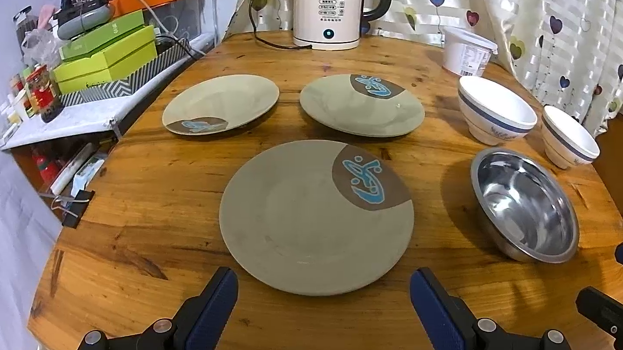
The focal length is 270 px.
<question>I need the width of the largest plate at pixel (317, 218). Report lengths in cm. Leave out the unit.</question>
<answer>14.8</answer>
<question>How distant is the round wooden table at pixel (159, 213) from the largest plate at pixel (317, 218)? Report lengths in cm. Leave out the unit.</question>
<answer>14.2</answer>
<question>Depth to the largest plate at pixel (317, 218), please. Report lengths in cm. Leave out the unit.</question>
<answer>20.6</answer>
